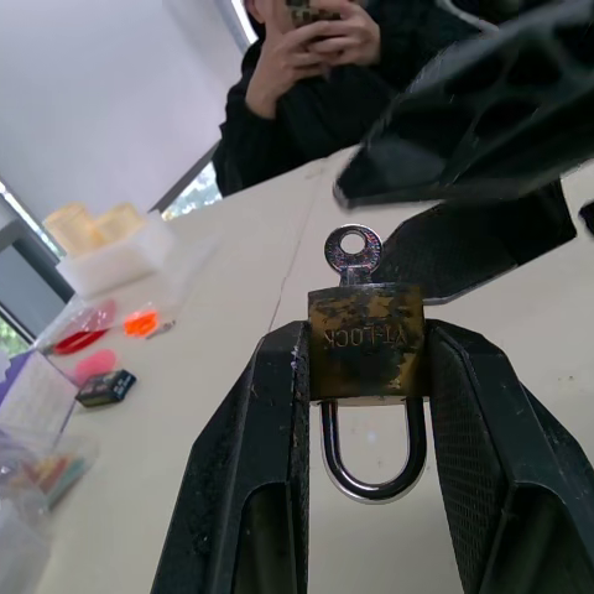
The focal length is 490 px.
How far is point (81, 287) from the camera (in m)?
0.605
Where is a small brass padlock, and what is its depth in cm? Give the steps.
Location: (365, 324)
Opposite edges: (362, 227), (374, 502)
Span in the image = √((374 - 362)² + (502 - 227)²) = 275 px
True span ≈ 5.6 cm
Distance = focal length × true span / span in the image = 490 × 5.6 / 275 = 10.0 cm
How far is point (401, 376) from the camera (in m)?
0.091
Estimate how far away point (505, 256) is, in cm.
12.0
